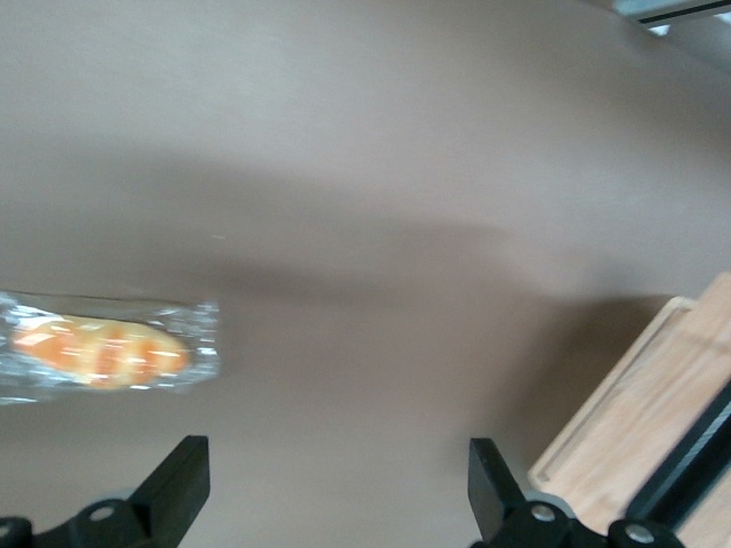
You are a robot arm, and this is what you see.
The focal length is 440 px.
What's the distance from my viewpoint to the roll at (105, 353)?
392 mm
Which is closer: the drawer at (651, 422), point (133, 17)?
point (133, 17)
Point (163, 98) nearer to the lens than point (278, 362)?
yep
